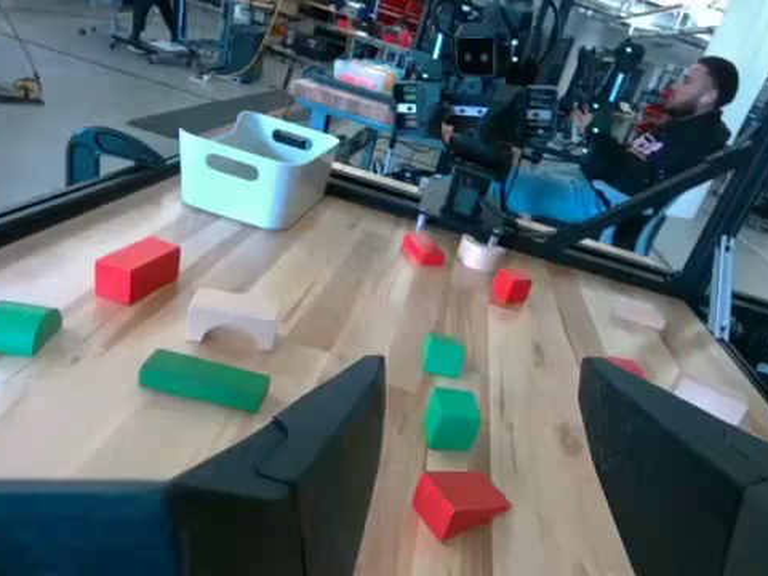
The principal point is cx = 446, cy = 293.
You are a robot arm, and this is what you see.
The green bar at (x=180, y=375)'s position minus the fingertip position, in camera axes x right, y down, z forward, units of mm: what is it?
(-177, 33, 215)

